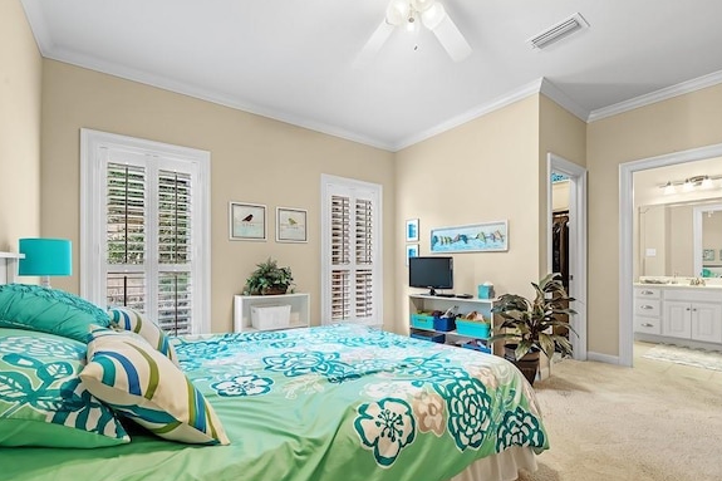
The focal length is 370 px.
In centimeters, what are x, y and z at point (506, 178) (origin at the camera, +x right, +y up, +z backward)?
(151, 64, -391)

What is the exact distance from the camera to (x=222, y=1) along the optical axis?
2454 mm

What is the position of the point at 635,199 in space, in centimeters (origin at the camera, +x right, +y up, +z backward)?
(420, 64, -580)

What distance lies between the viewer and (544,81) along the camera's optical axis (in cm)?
353

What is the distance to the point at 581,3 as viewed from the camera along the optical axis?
2.50m

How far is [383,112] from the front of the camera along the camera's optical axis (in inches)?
168

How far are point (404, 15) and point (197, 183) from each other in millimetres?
2453

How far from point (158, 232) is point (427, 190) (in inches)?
123

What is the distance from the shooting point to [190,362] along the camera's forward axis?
1.87m

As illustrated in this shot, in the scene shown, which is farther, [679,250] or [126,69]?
[679,250]

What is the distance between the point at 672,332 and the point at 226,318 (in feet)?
18.5

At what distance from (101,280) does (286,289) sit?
1.63 meters

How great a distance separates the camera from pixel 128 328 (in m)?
1.70

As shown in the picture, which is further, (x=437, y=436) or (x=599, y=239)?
(x=599, y=239)

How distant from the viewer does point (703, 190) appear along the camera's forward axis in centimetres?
522

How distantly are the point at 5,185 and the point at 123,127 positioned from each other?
1.30 metres

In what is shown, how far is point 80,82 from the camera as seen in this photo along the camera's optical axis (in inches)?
120

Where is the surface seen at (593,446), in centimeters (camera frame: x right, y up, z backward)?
(140, -124, -228)

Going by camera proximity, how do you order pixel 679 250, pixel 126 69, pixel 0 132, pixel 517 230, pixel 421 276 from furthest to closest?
pixel 679 250, pixel 421 276, pixel 517 230, pixel 126 69, pixel 0 132

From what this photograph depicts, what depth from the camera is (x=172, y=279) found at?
3467mm

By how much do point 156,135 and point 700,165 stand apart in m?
6.45

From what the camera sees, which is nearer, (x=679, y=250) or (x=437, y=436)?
(x=437, y=436)

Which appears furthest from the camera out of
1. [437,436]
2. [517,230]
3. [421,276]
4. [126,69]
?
[421,276]
